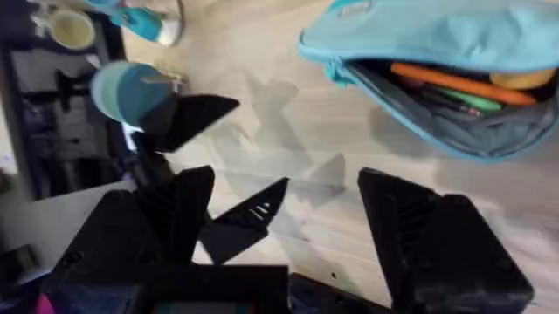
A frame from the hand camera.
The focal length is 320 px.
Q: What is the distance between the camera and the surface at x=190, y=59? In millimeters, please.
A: About 564 mm
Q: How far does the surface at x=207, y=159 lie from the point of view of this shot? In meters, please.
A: About 0.603 m
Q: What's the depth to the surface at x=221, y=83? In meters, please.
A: About 0.523 m
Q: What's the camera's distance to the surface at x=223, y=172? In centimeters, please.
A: About 57.8 cm
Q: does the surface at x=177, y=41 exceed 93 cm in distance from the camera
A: No
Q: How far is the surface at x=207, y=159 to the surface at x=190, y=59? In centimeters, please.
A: About 18.2 cm
